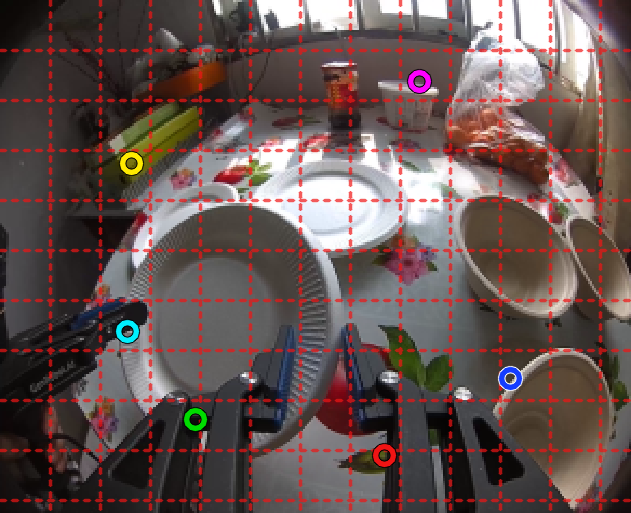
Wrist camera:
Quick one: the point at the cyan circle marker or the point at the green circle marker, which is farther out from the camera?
The point at the cyan circle marker is the farther one.
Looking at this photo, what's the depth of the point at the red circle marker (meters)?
About 0.118 m.
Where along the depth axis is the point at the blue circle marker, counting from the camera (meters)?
The point at the blue circle marker sits about 0.126 m away.
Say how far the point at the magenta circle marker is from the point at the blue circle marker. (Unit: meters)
Approximately 0.652 m.
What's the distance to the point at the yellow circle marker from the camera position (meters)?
It's roughly 0.380 m from the lens.
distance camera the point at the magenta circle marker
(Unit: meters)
Estimated at 0.439 m.
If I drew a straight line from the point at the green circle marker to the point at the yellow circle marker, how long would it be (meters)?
That's roughly 0.556 m.
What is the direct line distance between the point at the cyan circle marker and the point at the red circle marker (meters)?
It comes to 0.191 m.
